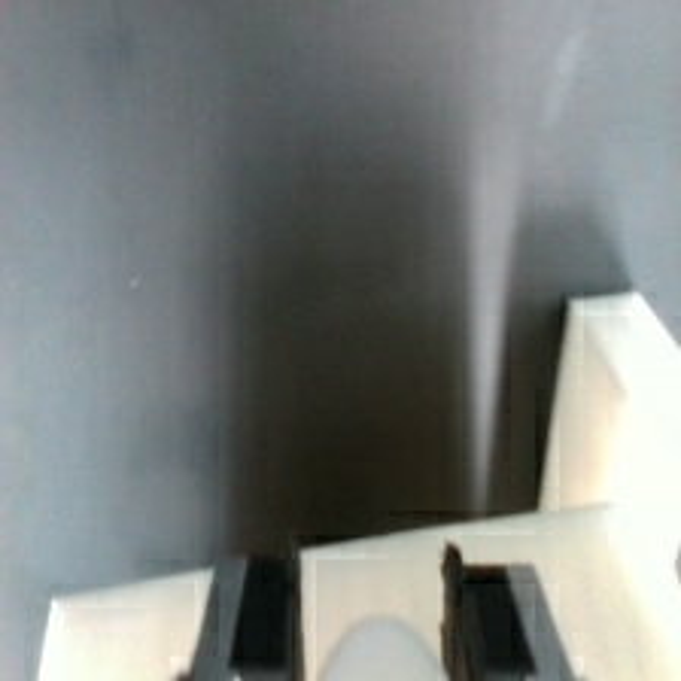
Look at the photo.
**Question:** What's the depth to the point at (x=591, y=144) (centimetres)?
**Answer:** Approx. 12.3 centimetres.

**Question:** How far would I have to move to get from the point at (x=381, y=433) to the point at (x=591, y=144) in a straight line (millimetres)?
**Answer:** Approx. 71 millimetres.

